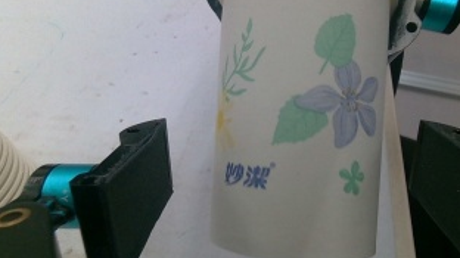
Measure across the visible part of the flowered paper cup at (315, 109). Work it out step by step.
Actual size ~ 4.8 cm
Opposite edges: (219, 107), (383, 111)
Size in the image = sqrt((383 - 219)**2 + (111 - 107)**2) = 164 px
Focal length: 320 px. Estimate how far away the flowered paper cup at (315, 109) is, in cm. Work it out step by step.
Depth = focal length * actual size / size in the image = 320 * 4.8 / 164 = 9.4 cm
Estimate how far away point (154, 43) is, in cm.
30.6
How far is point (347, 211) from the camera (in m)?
0.092
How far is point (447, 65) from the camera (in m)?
1.191
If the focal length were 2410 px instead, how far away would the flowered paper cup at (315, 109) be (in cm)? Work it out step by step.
Depth = focal length * actual size / size in the image = 2410 * 4.8 / 164 = 70.5 cm
